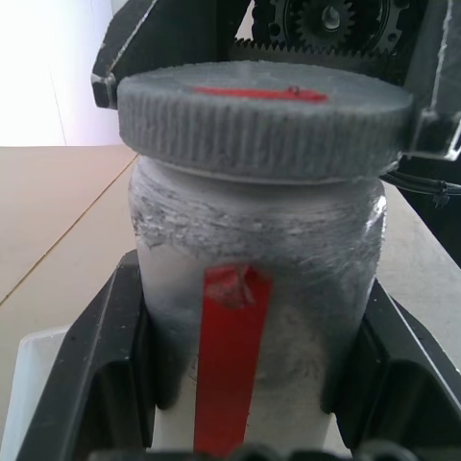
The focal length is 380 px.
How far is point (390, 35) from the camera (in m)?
0.10
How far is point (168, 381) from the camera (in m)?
0.07
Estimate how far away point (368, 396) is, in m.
0.06
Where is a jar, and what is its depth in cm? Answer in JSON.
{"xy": [254, 279], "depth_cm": 5.5}
